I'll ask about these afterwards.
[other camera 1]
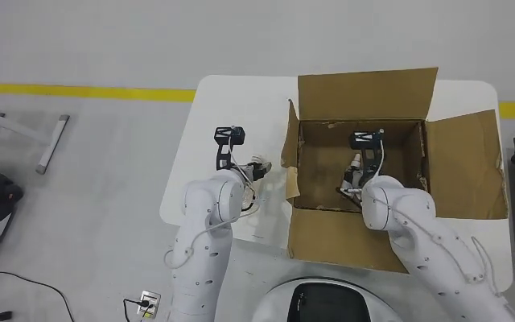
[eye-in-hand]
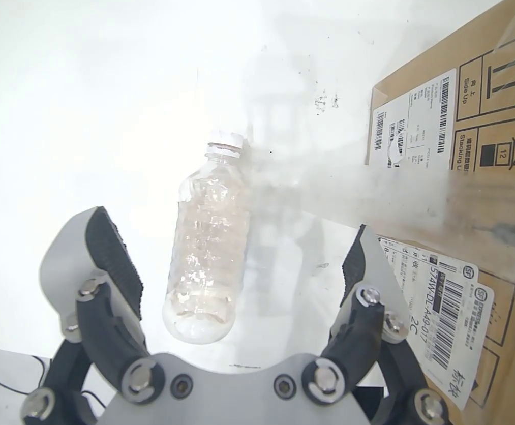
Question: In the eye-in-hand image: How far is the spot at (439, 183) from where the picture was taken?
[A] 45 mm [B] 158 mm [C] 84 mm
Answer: [B]

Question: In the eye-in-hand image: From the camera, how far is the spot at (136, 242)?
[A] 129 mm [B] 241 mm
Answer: [B]

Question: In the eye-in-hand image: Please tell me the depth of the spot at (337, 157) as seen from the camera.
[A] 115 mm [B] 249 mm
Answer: [B]

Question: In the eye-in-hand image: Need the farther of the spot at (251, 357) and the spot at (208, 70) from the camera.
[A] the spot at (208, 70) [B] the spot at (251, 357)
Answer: [B]

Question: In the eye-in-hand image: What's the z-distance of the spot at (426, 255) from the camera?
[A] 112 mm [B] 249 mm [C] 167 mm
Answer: [C]

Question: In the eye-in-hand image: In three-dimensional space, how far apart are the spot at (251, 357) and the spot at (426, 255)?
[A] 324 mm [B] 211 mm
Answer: [B]

